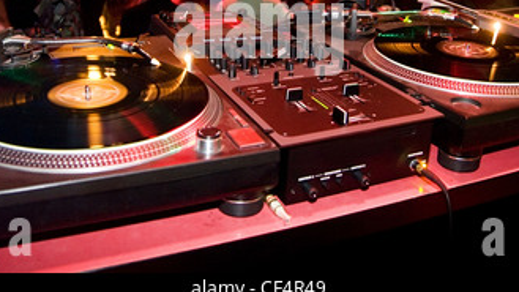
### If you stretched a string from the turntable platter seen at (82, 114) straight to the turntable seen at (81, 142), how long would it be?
Approx. 6.4 cm

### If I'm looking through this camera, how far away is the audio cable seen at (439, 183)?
Approx. 96.5 cm

